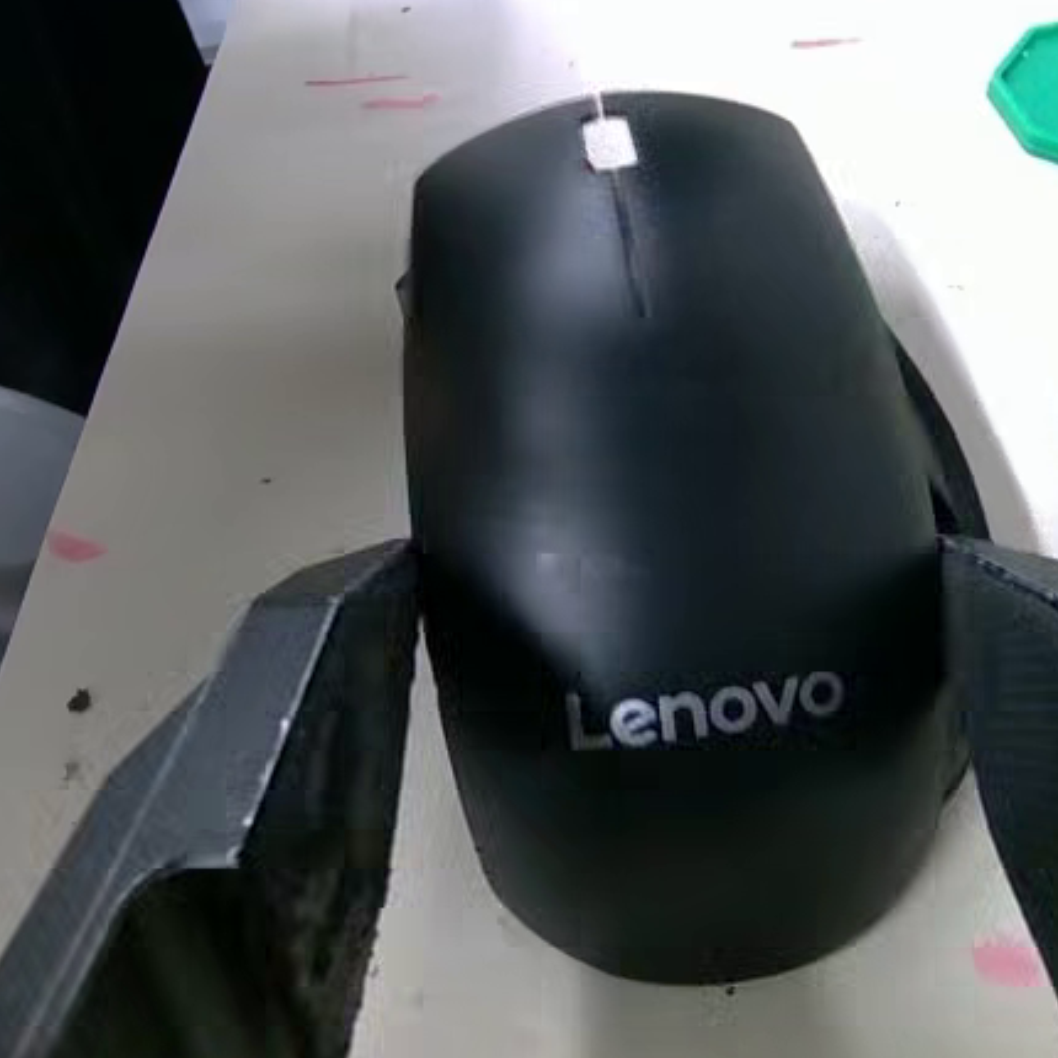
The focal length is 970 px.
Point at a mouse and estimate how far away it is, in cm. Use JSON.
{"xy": [675, 513], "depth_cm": 9.9}
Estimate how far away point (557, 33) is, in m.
0.211
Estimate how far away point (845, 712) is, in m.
0.096
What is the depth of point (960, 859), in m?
0.101
